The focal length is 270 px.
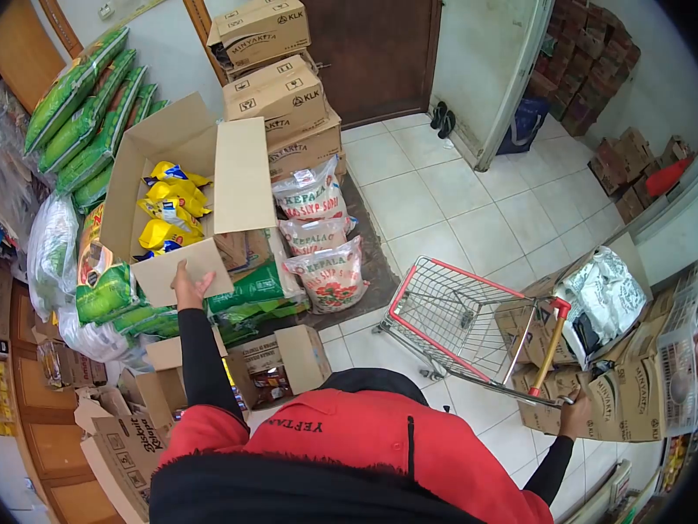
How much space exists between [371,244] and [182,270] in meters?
1.159

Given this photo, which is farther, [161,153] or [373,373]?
[161,153]

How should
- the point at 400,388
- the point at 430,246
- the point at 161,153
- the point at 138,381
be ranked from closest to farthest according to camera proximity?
the point at 400,388, the point at 138,381, the point at 161,153, the point at 430,246

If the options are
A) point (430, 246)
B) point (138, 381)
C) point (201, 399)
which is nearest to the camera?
point (201, 399)

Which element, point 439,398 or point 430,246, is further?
point 430,246

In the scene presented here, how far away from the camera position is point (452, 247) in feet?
4.890

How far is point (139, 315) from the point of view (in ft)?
2.393

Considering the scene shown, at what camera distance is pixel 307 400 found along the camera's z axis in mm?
268

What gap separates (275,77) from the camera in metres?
0.828

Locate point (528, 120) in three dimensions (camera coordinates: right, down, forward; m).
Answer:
(1.430, -1.090, 1.533)

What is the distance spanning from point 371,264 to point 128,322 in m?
1.244

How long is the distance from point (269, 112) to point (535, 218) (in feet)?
6.014

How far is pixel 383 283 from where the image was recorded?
147.8cm

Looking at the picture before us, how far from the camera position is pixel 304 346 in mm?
979

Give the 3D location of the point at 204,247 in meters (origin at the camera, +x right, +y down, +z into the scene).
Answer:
(-0.325, -0.032, 0.542)

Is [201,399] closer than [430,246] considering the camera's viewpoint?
Yes

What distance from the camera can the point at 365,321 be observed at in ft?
4.371

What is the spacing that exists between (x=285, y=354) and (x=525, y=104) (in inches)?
90.87

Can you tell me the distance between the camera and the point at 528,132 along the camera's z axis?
158.6 centimetres

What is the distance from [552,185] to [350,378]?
2.370 meters

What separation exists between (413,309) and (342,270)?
0.336 m

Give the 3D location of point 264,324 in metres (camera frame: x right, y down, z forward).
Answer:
(-0.447, 0.335, 1.346)

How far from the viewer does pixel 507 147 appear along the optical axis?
1.663 meters
